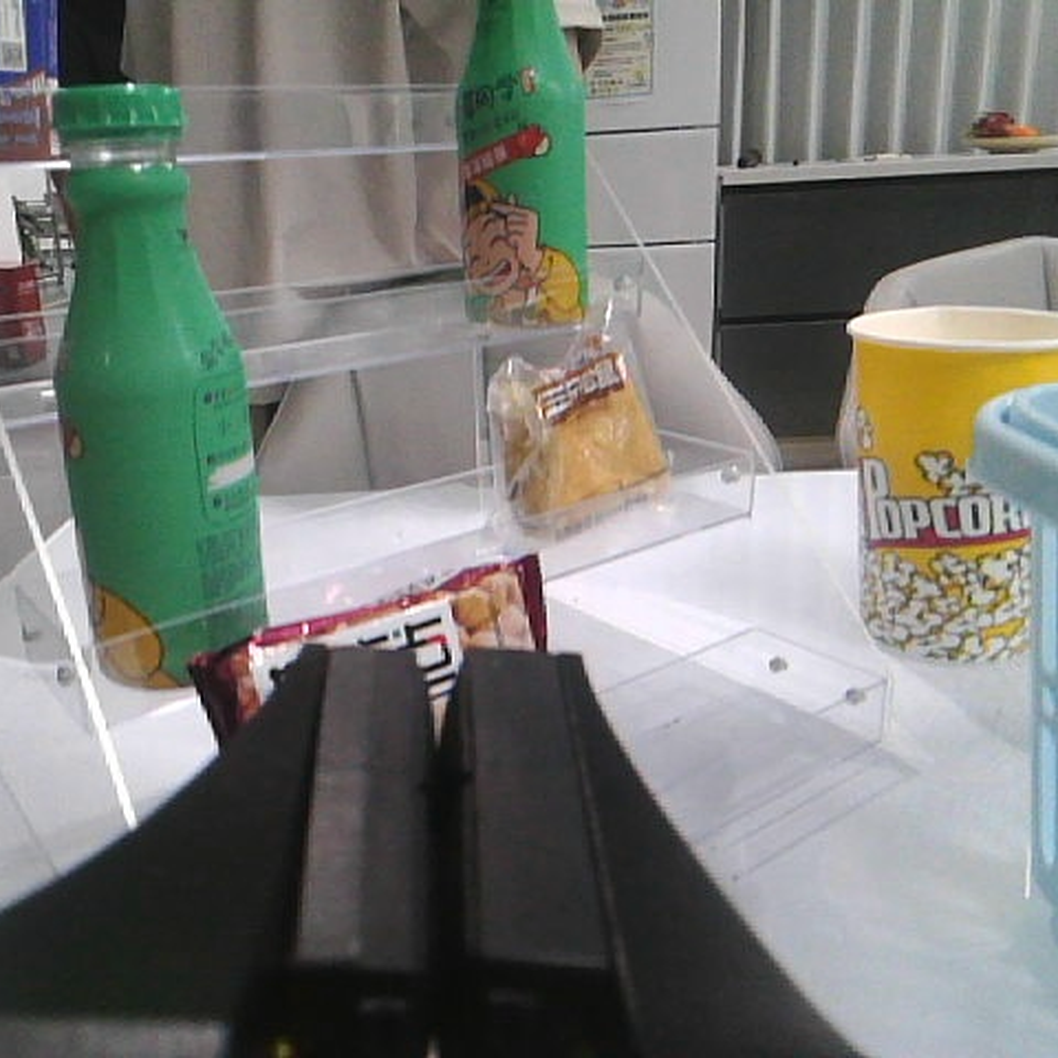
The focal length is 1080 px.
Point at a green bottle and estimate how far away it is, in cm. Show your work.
Position in the image: (157, 400)
Opposite edges: (116, 84), (185, 684)
Size in the image = √((185 − 116)² + (684 − 84)²) = 604 px
True size ≈ 20.1 cm
Distance = focal length × true size / size in the image = 1080 × 20.1 / 604 = 35.9 cm
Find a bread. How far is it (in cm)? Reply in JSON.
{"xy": [571, 430], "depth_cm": 49.5}
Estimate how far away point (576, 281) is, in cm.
55.1
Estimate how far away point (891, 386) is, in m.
0.559
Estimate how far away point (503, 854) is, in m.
0.079
